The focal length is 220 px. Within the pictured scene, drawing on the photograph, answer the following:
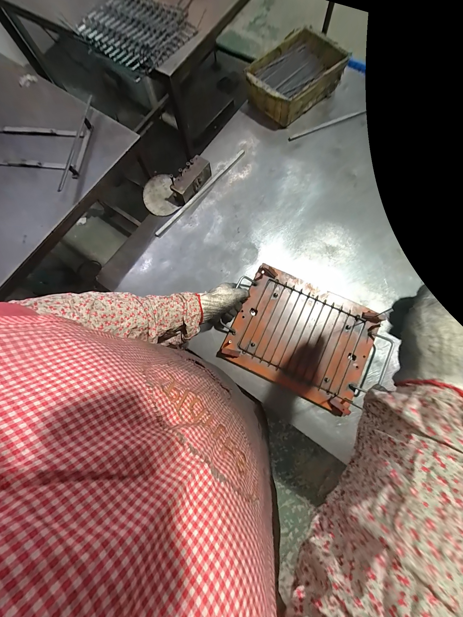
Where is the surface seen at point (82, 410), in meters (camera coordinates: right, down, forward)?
(-0.090, 0.062, 0.133)

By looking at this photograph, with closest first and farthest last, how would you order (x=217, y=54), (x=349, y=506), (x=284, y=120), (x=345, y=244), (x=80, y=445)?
(x=80, y=445) → (x=349, y=506) → (x=345, y=244) → (x=284, y=120) → (x=217, y=54)

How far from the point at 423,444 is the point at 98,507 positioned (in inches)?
9.92

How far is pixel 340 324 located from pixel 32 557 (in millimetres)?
548

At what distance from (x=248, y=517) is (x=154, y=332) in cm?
26.4

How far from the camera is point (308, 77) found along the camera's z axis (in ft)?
2.167

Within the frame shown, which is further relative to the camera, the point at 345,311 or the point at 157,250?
the point at 157,250

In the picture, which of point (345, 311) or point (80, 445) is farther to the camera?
point (345, 311)

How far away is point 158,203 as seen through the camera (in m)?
0.625

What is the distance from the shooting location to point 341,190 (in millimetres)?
597

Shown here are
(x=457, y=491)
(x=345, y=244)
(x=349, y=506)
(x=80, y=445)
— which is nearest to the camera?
(x=80, y=445)

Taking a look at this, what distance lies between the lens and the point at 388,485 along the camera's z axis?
0.194 meters

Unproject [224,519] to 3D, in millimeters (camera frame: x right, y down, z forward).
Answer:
(-5, 131, 137)

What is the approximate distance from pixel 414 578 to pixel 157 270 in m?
0.600

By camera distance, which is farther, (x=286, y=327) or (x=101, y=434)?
(x=286, y=327)

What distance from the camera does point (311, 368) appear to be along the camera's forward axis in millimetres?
502

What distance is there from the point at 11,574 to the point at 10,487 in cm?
3.2

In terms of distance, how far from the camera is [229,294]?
0.459 meters

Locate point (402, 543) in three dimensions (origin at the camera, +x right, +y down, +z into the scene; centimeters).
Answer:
(13.0, 17.8, 16.7)

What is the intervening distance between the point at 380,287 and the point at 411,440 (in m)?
0.427

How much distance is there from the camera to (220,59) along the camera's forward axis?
1648mm

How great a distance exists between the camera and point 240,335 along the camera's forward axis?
52.4 cm

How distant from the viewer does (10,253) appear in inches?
18.29
